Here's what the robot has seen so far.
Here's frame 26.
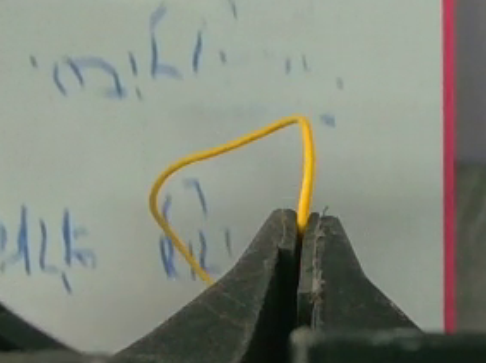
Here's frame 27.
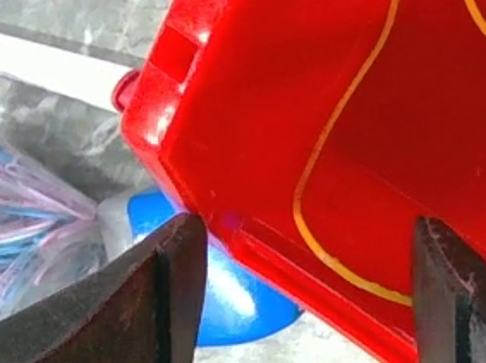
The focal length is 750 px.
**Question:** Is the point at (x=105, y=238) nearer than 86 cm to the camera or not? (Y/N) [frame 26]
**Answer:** Y

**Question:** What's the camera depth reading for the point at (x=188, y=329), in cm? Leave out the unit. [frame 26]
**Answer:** 8.8

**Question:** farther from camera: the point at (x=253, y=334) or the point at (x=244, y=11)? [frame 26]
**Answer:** point at (x=244, y=11)

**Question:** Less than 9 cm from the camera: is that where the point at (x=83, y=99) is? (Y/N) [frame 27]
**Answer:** N

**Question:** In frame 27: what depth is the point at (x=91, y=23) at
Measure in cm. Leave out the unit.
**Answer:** 21.7

